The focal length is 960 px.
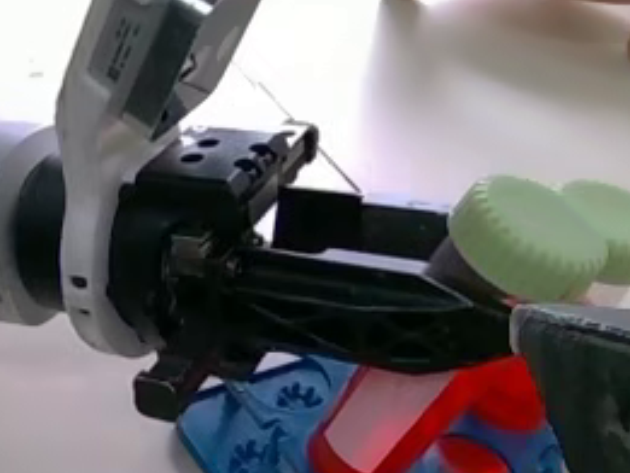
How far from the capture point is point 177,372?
25.0 cm

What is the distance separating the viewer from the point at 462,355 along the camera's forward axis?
23.4 cm

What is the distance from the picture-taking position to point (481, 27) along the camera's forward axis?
715 mm

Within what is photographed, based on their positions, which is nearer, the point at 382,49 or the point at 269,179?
the point at 269,179

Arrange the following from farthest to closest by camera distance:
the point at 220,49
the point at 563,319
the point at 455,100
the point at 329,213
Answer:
the point at 455,100
the point at 329,213
the point at 220,49
the point at 563,319

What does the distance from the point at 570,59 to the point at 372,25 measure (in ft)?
0.481

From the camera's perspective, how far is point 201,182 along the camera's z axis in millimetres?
237

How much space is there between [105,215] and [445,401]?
99 mm

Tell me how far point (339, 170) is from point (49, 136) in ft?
0.874

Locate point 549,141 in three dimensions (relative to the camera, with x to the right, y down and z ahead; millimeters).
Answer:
(133, -54, 604)

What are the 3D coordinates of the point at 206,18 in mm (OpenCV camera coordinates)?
(-23, -45, 203)

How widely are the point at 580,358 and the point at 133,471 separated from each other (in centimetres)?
23.5

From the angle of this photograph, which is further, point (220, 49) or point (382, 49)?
point (382, 49)

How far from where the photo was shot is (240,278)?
0.787ft

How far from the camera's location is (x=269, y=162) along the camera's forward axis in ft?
0.851

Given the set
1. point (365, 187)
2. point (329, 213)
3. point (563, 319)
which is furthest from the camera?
point (365, 187)

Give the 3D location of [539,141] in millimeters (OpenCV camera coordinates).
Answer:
(127, -54, 600)

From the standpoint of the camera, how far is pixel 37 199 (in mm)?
243

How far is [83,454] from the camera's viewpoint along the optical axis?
0.303 metres

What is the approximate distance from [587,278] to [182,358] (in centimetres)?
10.0

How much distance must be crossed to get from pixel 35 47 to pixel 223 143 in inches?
11.92

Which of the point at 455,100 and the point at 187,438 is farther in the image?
the point at 455,100

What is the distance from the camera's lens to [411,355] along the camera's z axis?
0.778 feet
